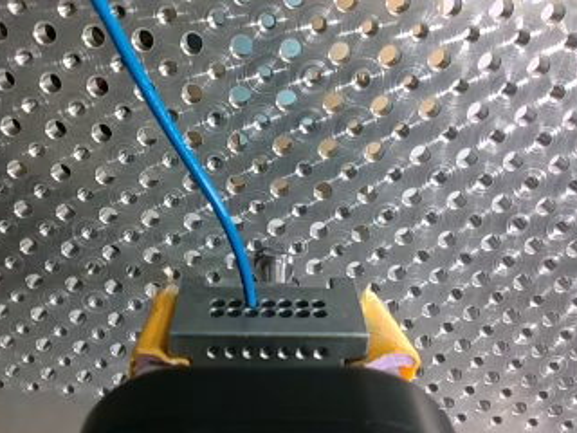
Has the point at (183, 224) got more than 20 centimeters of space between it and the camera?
yep
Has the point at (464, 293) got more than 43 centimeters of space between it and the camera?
nope
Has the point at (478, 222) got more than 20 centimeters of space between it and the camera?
yep
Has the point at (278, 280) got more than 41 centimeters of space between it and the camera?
nope
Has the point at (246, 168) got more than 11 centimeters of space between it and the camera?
yep
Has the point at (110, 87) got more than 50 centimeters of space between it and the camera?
nope
